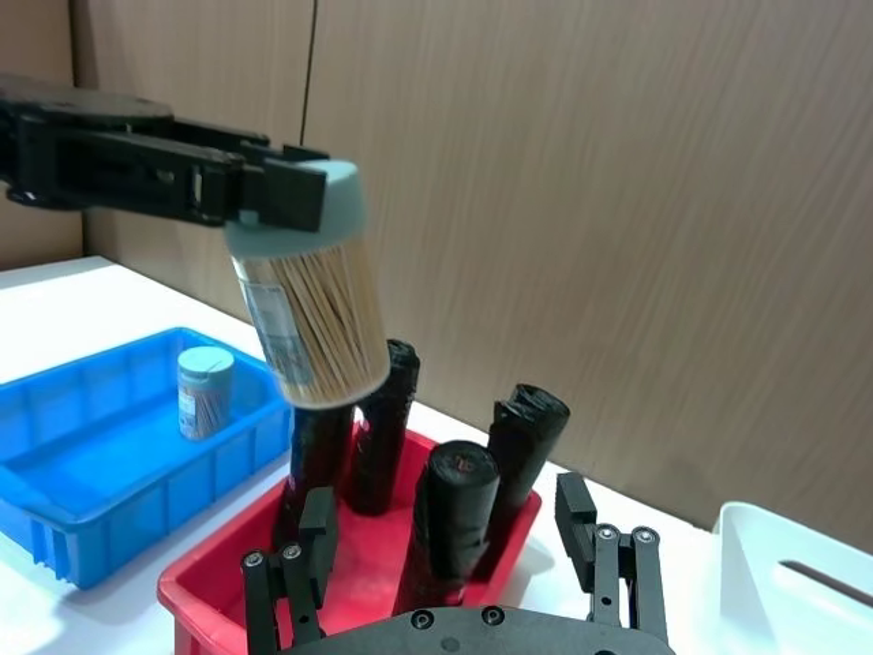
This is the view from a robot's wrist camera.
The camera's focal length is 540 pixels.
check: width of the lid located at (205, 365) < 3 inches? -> yes
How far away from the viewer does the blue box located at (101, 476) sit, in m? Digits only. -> 0.451
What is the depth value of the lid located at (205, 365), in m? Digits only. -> 0.490
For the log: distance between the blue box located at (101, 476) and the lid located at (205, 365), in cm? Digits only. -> 12.4
